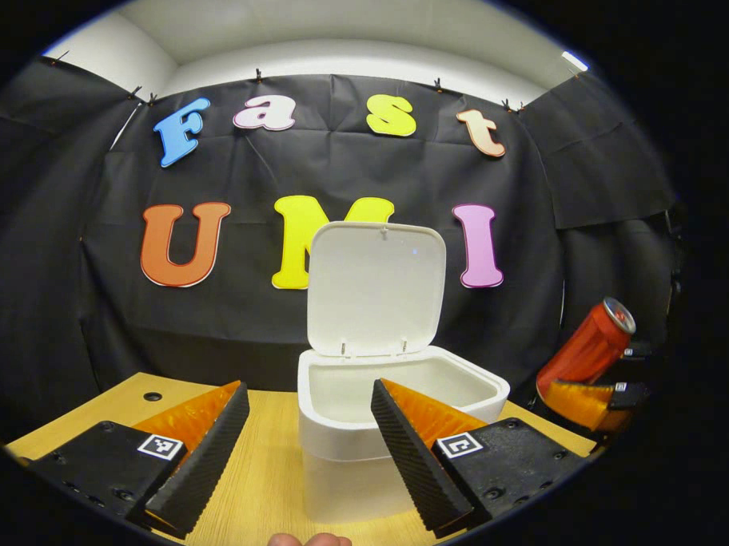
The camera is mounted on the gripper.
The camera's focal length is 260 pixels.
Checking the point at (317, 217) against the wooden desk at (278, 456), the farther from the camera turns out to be the point at (317, 217).
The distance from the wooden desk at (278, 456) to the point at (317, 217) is 650 mm.
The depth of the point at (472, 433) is 75 mm.
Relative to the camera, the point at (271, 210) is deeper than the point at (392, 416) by 539 mm.
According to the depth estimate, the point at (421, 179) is 751 mm from the camera.
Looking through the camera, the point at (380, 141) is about 745 mm away.
